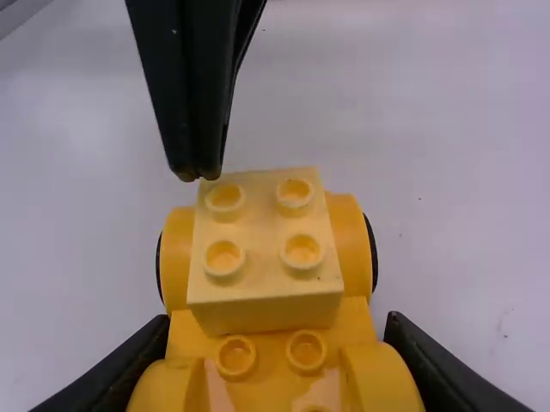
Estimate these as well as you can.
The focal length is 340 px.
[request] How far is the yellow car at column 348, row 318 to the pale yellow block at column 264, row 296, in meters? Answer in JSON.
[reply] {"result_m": 0.027}
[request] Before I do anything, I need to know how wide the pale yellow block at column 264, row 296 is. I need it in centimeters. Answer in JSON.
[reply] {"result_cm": 3.3}
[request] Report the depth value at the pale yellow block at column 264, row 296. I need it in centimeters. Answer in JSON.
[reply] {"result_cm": 7.1}
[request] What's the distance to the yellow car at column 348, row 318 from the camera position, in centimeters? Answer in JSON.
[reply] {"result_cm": 8.6}
